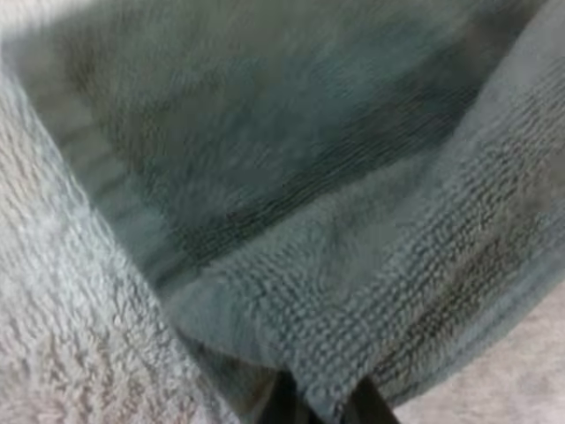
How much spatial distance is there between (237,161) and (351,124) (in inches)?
1.23

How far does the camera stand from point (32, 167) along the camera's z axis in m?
0.13

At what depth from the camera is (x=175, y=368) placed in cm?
10.7

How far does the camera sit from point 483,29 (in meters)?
0.15

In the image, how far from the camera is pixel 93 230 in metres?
0.11

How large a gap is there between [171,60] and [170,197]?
0.03m

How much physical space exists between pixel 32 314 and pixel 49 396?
0.069ft

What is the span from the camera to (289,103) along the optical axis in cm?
13.2

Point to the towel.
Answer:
(291,203)

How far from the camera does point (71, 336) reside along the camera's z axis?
140 millimetres

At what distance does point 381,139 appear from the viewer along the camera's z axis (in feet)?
0.44

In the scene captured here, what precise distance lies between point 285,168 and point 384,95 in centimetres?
3.5

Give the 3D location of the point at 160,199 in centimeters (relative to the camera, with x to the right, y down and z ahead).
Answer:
(-2.9, -0.5, 11.5)

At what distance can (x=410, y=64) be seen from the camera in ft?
0.47

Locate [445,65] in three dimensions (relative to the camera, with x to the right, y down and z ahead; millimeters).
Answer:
(40, -42, 145)
